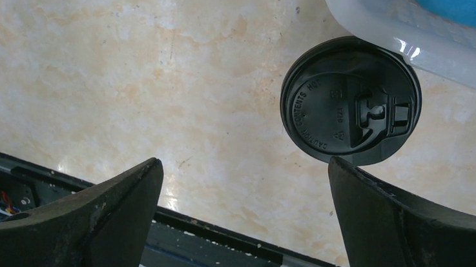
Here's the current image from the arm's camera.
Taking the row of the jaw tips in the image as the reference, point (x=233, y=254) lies below it.
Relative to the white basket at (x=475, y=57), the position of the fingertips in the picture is lower.
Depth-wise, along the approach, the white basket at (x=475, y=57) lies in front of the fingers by 3.8 cm.
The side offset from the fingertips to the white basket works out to 12.0 cm right.
